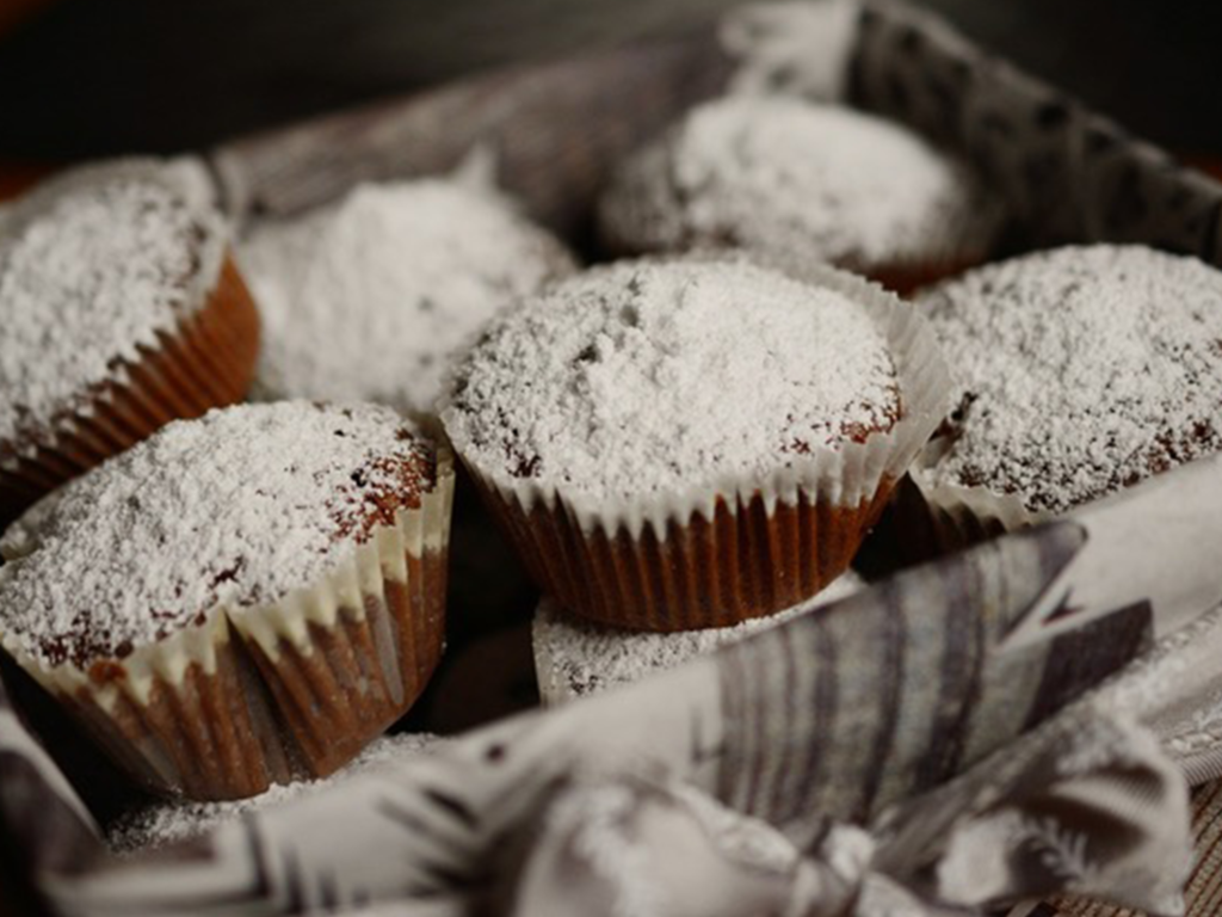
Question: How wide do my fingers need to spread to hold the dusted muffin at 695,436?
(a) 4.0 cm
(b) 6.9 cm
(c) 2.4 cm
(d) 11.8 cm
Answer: (b) 6.9 cm

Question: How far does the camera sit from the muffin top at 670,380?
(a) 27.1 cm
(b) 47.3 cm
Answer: (a) 27.1 cm

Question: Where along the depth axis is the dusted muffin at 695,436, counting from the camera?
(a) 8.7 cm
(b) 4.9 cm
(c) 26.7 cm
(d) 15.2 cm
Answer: (c) 26.7 cm

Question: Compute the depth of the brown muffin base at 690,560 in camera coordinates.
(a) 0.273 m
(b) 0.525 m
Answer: (a) 0.273 m

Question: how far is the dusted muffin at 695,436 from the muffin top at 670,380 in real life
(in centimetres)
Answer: 0.9 cm.

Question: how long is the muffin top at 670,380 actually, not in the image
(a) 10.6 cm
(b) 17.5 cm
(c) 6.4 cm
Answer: (c) 6.4 cm

